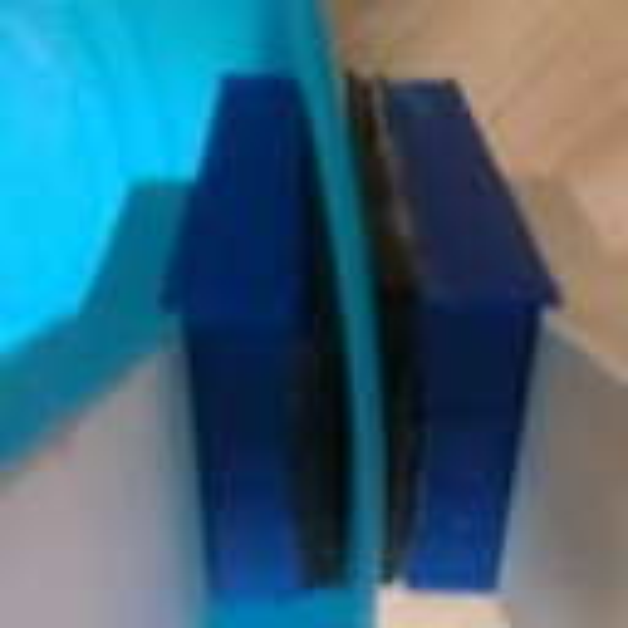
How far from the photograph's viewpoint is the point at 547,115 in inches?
5.31

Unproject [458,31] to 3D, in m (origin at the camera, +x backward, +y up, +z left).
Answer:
(-0.133, 0.046, -0.031)

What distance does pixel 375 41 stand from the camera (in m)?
0.135

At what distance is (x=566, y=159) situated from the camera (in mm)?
136

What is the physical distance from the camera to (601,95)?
132 mm

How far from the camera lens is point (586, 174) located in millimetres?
137

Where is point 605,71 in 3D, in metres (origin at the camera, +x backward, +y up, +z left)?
(-0.130, 0.039, -0.062)

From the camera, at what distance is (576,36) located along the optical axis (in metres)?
0.130

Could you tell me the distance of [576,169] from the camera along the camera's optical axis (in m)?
0.137

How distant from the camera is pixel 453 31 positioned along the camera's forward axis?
0.436 ft

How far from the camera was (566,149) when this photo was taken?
0.136 meters
